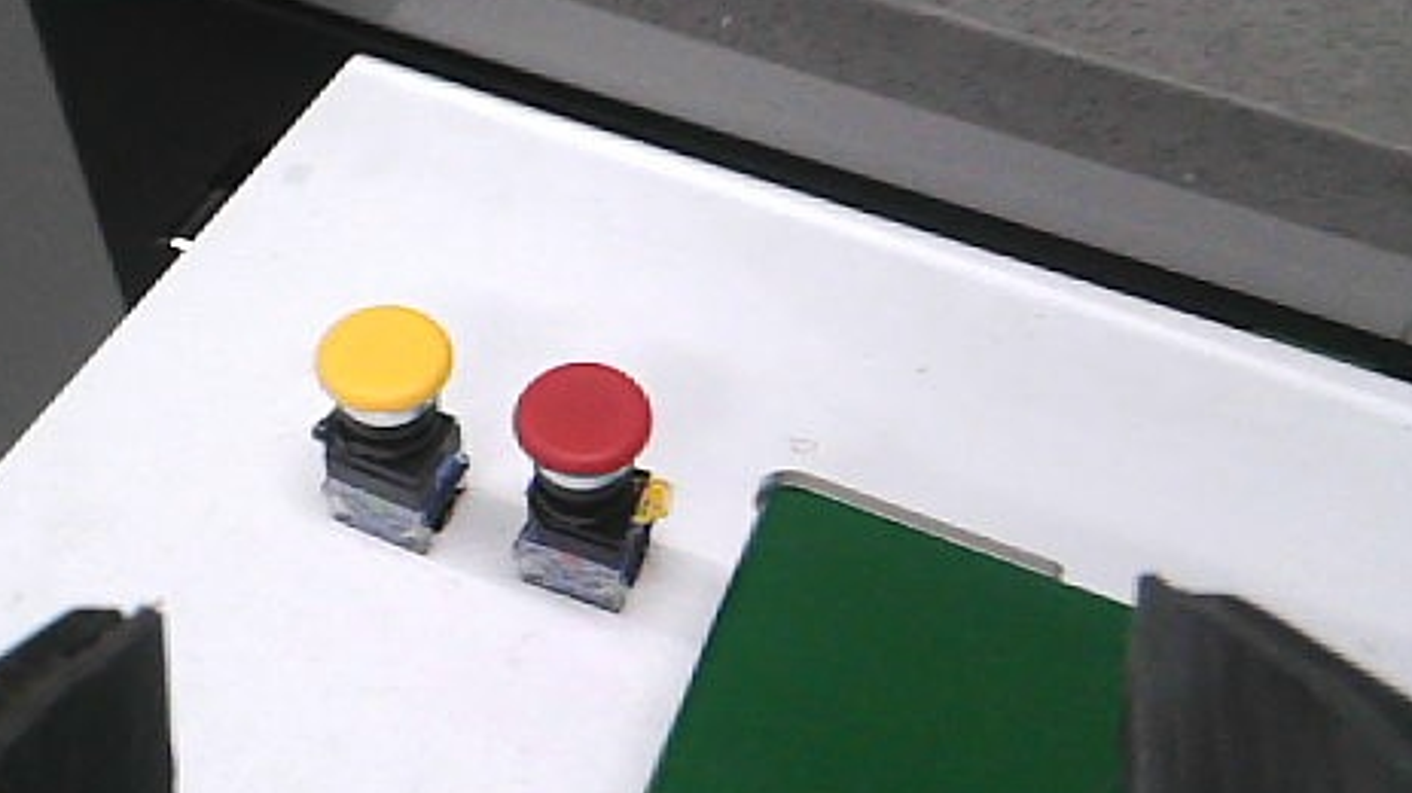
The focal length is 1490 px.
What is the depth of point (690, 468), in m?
0.488
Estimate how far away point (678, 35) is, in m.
0.551
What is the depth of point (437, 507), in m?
0.454
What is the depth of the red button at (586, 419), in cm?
39.7
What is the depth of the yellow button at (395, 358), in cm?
41.1
